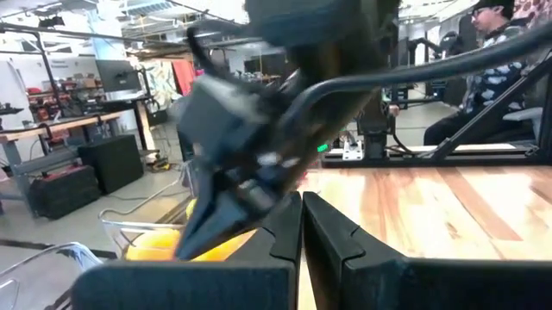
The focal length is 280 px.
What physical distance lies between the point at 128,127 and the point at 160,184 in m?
1.175

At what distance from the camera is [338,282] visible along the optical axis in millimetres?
63

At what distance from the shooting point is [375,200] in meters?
0.529

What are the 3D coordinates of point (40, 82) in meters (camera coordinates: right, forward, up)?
(-3.287, 3.820, 1.041)

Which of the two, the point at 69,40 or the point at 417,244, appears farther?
the point at 69,40

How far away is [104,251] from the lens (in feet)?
6.663

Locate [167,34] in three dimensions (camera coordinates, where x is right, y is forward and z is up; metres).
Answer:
(-1.921, 4.844, 2.142)

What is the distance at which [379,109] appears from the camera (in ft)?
2.075

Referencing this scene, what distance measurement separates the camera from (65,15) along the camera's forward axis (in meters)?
4.357

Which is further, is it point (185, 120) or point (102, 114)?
point (102, 114)

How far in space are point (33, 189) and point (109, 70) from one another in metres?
1.658

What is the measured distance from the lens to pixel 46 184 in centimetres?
254.6

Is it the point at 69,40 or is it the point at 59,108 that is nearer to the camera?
the point at 59,108

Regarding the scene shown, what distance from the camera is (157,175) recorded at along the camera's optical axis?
142.17 inches

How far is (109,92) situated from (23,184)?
140.0cm

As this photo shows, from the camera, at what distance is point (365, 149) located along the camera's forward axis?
0.705m

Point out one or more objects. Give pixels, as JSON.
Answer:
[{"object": "person", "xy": [494, 76]}]

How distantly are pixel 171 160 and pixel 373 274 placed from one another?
13.580 ft
